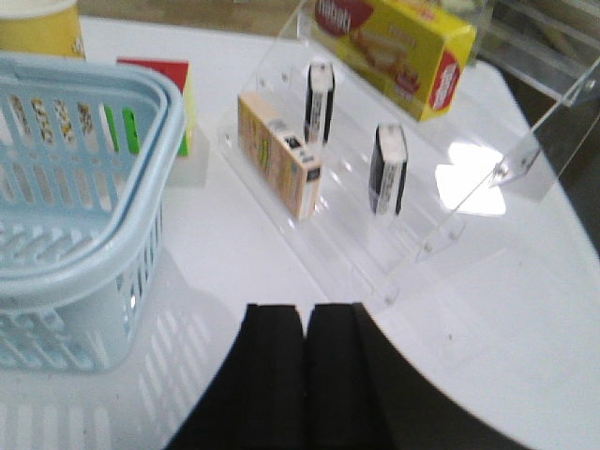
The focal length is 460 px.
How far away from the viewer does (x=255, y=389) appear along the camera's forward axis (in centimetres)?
8.0

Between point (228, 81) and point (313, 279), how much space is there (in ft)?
1.27

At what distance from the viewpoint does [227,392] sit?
80mm

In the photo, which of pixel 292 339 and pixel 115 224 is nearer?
pixel 292 339

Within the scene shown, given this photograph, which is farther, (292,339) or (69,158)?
(69,158)

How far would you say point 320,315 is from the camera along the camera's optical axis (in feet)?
0.35

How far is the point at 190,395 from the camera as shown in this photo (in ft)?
1.27

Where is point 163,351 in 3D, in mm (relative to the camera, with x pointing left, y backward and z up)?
(118, -411, -121)

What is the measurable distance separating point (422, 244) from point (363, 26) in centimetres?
22.2

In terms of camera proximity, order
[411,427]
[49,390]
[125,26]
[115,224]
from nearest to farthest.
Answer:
[411,427]
[115,224]
[49,390]
[125,26]

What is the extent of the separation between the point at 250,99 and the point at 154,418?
0.35 m

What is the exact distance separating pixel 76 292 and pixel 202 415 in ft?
0.65

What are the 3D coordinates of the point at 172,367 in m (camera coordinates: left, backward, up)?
(0.108, -0.402, -0.133)

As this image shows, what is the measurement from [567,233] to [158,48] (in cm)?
66.9

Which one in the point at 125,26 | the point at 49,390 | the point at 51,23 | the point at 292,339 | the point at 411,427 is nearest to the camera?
the point at 411,427

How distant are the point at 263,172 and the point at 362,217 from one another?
5.12 inches

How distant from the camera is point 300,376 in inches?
3.40

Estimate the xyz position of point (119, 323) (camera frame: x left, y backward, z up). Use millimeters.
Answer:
(132, -346, -82)

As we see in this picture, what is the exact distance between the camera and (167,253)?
483 millimetres

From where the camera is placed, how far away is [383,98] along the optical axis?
46.7 centimetres

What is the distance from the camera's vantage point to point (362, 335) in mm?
96

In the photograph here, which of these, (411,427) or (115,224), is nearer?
(411,427)

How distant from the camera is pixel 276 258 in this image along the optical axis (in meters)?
0.49
